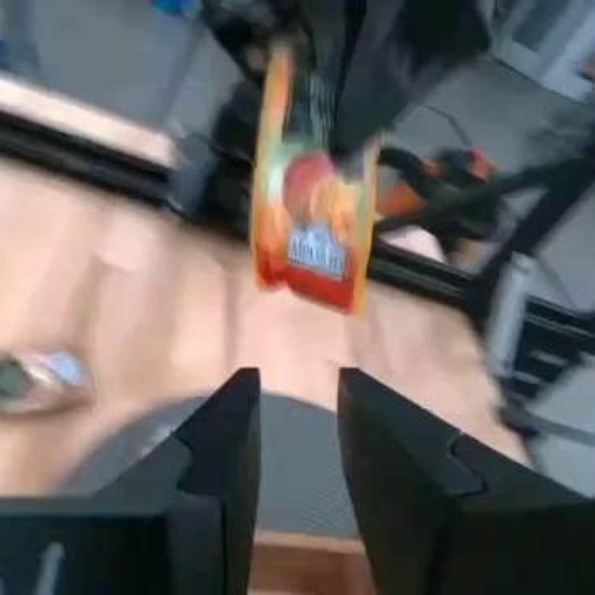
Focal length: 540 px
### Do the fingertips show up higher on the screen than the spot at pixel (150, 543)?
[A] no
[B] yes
B

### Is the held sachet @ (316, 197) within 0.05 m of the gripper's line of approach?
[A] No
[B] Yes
B

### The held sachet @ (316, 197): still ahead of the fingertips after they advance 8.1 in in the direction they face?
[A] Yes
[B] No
B

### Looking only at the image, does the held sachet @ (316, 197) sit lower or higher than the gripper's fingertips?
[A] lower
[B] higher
B

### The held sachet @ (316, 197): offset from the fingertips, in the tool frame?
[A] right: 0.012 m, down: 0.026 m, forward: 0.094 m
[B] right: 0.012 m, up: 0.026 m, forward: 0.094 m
B

